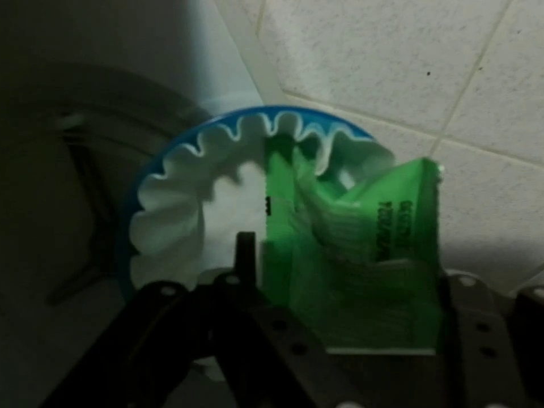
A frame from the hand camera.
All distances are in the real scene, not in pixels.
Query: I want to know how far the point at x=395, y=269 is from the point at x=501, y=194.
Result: Best guess: 0.136 m.
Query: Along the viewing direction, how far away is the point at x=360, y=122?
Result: Somewhere near 0.237 m.
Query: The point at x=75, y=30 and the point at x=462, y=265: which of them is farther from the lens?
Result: Looks like the point at x=462, y=265.
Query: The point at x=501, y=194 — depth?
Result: It's about 0.246 m away.
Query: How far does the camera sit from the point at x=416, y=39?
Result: Around 0.211 m.
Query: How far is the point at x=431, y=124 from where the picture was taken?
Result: I'd estimate 0.232 m.
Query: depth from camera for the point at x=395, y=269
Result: 0.146 m from the camera.
